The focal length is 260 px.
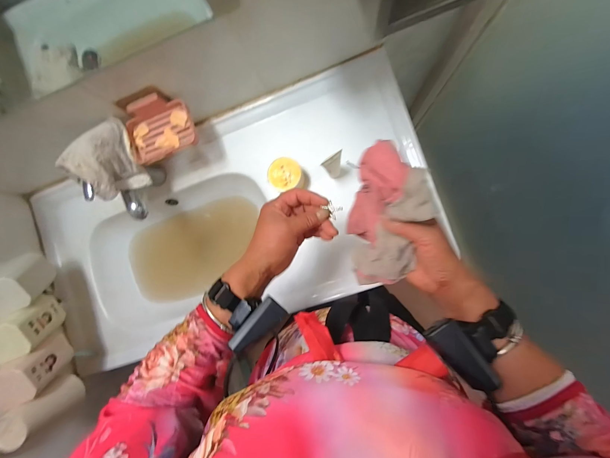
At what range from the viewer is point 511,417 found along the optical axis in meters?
0.26

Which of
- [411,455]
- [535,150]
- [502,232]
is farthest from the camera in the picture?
[502,232]

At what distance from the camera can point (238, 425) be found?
201 mm

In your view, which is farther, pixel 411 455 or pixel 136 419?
pixel 136 419

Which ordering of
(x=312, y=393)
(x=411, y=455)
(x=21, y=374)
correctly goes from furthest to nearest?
1. (x=21, y=374)
2. (x=312, y=393)
3. (x=411, y=455)

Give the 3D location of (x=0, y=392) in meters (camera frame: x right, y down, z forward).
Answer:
(-0.487, 0.262, 0.423)

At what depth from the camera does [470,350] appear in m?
0.26

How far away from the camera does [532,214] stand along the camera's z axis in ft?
1.99

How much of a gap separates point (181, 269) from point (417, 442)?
0.68 metres

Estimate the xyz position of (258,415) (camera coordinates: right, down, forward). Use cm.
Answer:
(-3.6, 14.4, 20.5)

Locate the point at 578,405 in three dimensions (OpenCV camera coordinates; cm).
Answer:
(24.8, 16.0, 24.0)

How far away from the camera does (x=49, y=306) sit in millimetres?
514

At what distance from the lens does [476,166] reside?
0.77 metres

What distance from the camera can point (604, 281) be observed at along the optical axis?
460 millimetres

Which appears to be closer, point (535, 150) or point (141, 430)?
point (141, 430)

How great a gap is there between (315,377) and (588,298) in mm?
564

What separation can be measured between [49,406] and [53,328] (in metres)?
0.13

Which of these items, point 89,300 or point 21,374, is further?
point 89,300

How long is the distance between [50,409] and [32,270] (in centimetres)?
24.4

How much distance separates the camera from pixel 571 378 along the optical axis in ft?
0.81

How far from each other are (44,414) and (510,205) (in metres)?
1.04

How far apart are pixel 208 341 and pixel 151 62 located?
439 millimetres

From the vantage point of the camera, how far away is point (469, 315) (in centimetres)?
28.2
